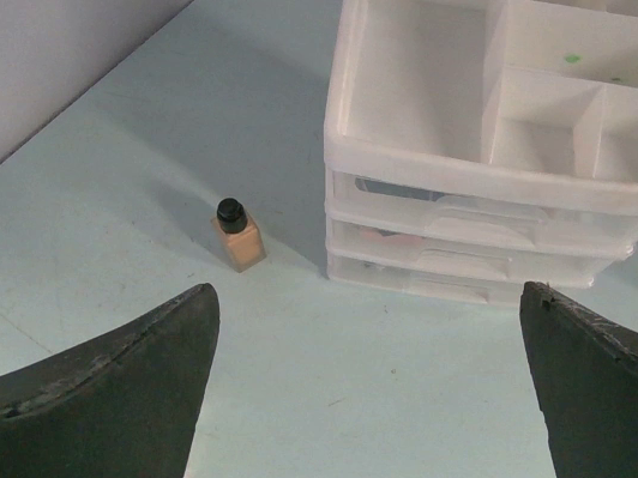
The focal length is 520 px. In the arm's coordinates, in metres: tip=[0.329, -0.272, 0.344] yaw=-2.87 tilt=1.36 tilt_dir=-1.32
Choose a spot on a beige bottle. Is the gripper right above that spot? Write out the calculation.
Beige bottle: at (235, 227)
Where the gripper would land: (348, 430)
Gap right in the image ≈ -0.099 m
Gap up in the image ≈ 0.152 m
Image right, in the arm's axes = (cos(yaw), sin(yaw)) = (cos(-2.87), sin(-2.87)) = (-0.963, -0.268)
Image up, in the arm's axes = (-sin(yaw), cos(yaw)) = (0.268, -0.963)
Move = gap right * image right + gap up * image up = -0.099 * (-0.963, -0.268) + 0.152 * (0.268, -0.963) = (0.136, -0.120) m
Goal = tip + move = (0.329, -0.272) + (0.136, -0.120) = (0.465, -0.392) m
Length of the move = sqrt(0.136^2 + (-0.120)^2) = 0.181 m
Lined up (within 0.02 m)? 0.181 >= 0.02, so no
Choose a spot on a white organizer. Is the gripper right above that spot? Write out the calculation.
White organizer: at (529, 98)
Where the gripper would land: (348, 430)
Gap right in the image ≈ 0.108 m
Gap up in the image ≈ 0.170 m
Image right, in the arm's axes = (cos(yaw), sin(yaw)) = (cos(-2.87), sin(-2.87)) = (-0.963, -0.268)
Image up, in the arm's axes = (-sin(yaw), cos(yaw)) = (0.268, -0.963)
Move = gap right * image right + gap up * image up = 0.108 * (-0.963, -0.268) + 0.170 * (0.268, -0.963) = (-0.058, -0.193) m
Goal = tip + move = (0.329, -0.272) + (-0.058, -0.193) = (0.271, -0.465) m
Length of the move = sqrt((-0.058)^2 + (-0.193)^2) = 0.202 m
Lined up (within 0.02 m)? 0.202 >= 0.02, so no
